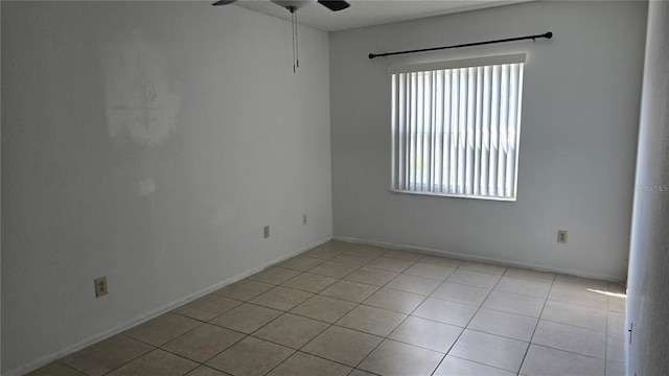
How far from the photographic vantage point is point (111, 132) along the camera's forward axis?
9.27ft

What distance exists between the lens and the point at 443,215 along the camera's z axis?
449 centimetres

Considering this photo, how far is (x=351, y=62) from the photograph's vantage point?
4.82 m

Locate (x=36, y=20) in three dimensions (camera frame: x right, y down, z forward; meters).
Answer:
(-1.63, -0.92, 2.41)

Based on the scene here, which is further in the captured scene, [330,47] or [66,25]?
[330,47]

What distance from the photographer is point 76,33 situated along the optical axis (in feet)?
8.53

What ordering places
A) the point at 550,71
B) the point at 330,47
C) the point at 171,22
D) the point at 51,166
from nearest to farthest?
the point at 51,166
the point at 171,22
the point at 550,71
the point at 330,47

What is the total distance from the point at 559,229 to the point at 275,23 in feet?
10.5

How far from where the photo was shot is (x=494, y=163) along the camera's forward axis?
162 inches

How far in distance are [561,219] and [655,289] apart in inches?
118

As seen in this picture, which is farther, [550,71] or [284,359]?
[550,71]

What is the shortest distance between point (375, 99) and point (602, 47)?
2091mm

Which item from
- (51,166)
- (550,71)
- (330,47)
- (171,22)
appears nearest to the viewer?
(51,166)

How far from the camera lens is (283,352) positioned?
2.67 metres

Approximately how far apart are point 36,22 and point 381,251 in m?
3.55

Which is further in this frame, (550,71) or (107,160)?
(550,71)

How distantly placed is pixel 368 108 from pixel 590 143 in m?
2.14

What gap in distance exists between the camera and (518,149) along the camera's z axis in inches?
156

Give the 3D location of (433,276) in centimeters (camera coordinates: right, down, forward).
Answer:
(88, 79, 394)

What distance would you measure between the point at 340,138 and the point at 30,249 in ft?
10.6

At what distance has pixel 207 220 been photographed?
11.8 ft

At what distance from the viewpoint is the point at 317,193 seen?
4.96m

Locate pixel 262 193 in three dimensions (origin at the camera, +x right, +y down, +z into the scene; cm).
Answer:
(-68, 5, 418)
